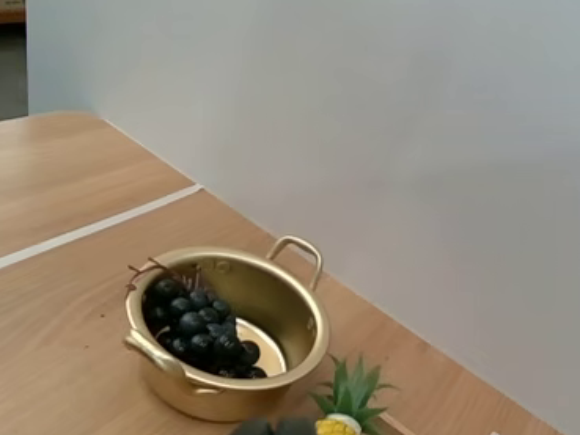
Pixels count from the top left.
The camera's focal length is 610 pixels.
(1) Distance from the surface at (x=46, y=420) to the surface at (x=62, y=429)? Use a full sentence.
Solution: The estimated distance from the surface at (x=46, y=420) to the surface at (x=62, y=429) is 1.4 centimeters.
(2) From the surface at (x=568, y=244), how far is the surface at (x=516, y=387)? Use a full sentence.
Solution: The straight-line distance between the surface at (x=568, y=244) and the surface at (x=516, y=387) is 16.6 centimeters.
(3) So how far away from us is the surface at (x=282, y=409) in this picture? Use a full sentence.
Solution: The surface at (x=282, y=409) appears at a camera distance of 51.3 centimeters.
(4) Report the depth value at the surface at (x=62, y=429). Use a full sentence.
Solution: The camera sees the surface at (x=62, y=429) at a depth of 44.9 centimeters.
(5) Can you tell how much farther the camera is from the surface at (x=113, y=148) than from the surface at (x=46, y=420)? Use a full sentence.
Solution: Depth-wise, the surface at (x=113, y=148) exceeds the surface at (x=46, y=420) by 34.7 centimeters.
(6) Checking: how far is the surface at (x=104, y=2) from the surface at (x=282, y=409)? Use a full sentence.
Solution: Between the surface at (x=104, y=2) and the surface at (x=282, y=409), the distance is 53.9 centimeters.
(7) For this image, determine the depth of the surface at (x=104, y=2). Use a full sentence.
Solution: The camera sees the surface at (x=104, y=2) at a depth of 77.6 centimeters.
